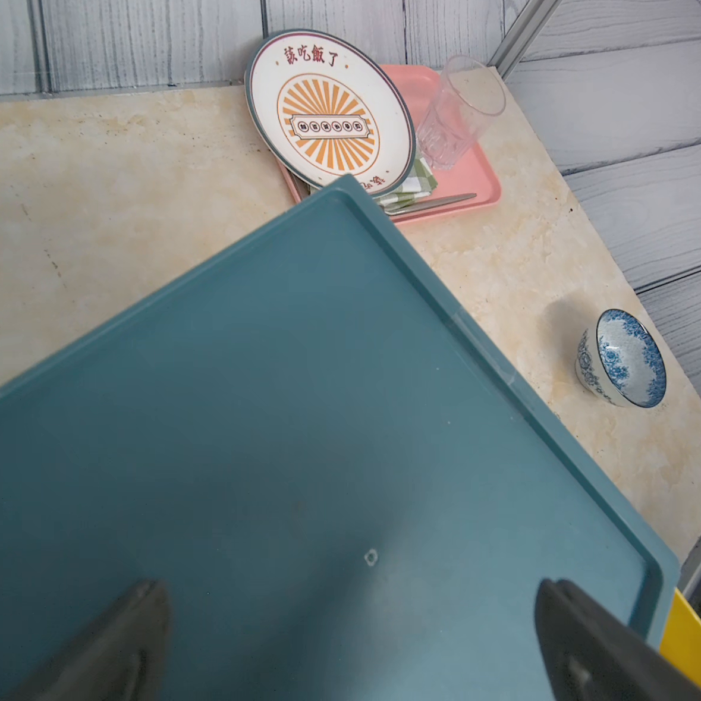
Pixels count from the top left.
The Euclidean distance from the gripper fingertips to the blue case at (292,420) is 4.5 cm.
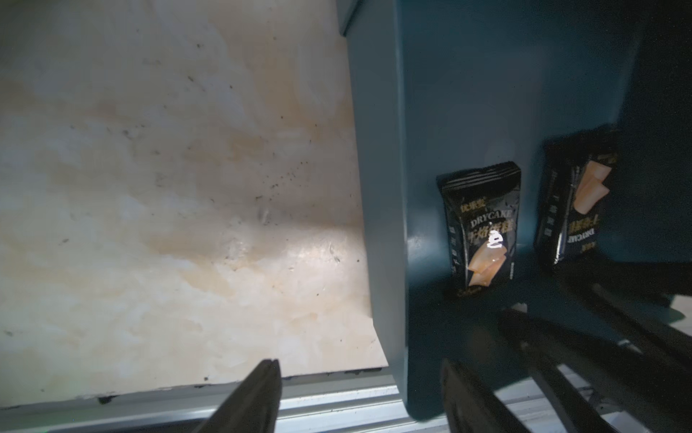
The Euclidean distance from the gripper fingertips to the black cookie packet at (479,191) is 11.4 cm.
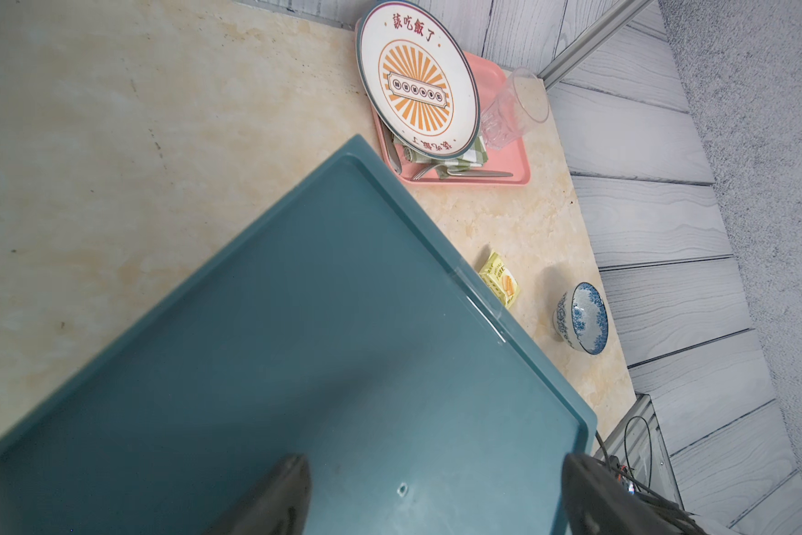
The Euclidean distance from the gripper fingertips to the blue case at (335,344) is 4.7 cm.
